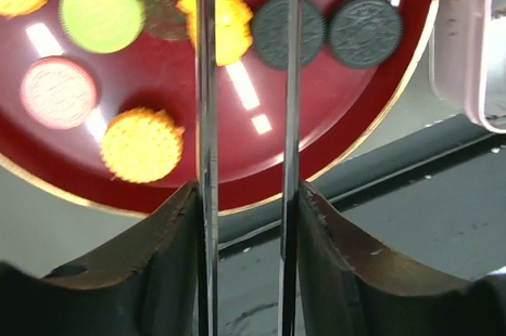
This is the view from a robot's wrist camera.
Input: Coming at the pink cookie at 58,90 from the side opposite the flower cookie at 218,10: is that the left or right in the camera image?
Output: left
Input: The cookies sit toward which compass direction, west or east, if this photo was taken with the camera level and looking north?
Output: west
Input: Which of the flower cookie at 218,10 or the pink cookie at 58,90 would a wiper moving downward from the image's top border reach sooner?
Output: the flower cookie
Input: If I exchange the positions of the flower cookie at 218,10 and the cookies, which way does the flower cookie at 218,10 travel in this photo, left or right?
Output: left
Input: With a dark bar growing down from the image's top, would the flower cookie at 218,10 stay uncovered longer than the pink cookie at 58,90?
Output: no
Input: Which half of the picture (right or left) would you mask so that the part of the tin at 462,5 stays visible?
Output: left
